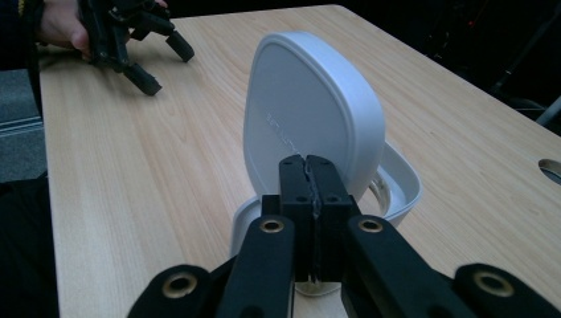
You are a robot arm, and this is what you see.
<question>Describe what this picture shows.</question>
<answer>A black gripper is at the raised lid of a white plastic container on a wood-grain table, with a hand and another black gripper-like device at the far edge.</answer>
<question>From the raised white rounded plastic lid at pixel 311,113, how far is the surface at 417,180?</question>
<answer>0.097 m</answer>
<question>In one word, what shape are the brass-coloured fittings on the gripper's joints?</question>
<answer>Round</answer>
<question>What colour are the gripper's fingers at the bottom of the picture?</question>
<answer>Black</answer>
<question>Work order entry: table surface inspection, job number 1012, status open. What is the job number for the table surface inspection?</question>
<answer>The job number is 1012.</answer>
